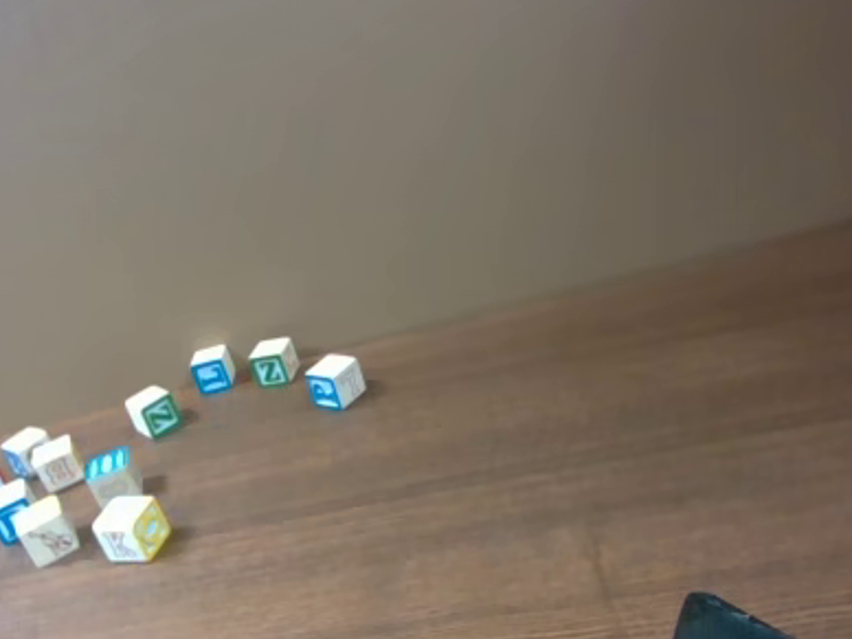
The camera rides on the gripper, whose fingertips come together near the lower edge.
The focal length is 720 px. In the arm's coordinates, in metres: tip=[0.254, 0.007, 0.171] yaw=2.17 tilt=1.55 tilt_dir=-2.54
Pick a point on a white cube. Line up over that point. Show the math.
White cube: pixel (45, 530)
Where the gripper would land: below the picture
Gap right in the picture ~ -0.239 m
Gap up in the picture ~ 0.297 m
Picture right, in the arm's axes = (cos(yaw), sin(yaw)) = (cos(2.17), sin(2.17)) = (-0.564, 0.826)
Picture up, in the arm's axes = (-sin(yaw), cos(yaw)) = (-0.826, -0.564)
Move = gap right * picture right + gap up * picture up = -0.239 * (-0.564, 0.826) + 0.297 * (-0.826, -0.564) = (-0.111, -0.365) m
Goal = tip + move = (0.254, 0.007) + (-0.111, -0.365) = (0.143, -0.358) m
Length of the move = sqrt((-0.111)**2 + (-0.365)**2) = 0.382 m
Lined up to begin with (within 0.02 m)? 0.382 >= 0.02, so no
